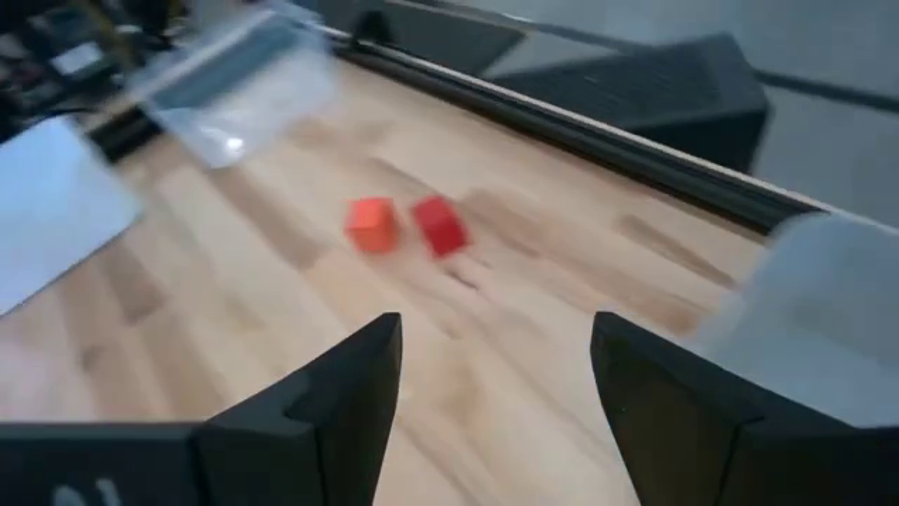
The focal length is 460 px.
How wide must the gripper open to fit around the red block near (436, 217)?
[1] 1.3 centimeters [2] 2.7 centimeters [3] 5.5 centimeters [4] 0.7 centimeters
[2] 2.7 centimeters
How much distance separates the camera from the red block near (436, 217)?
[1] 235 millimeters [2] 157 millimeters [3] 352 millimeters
[3] 352 millimeters
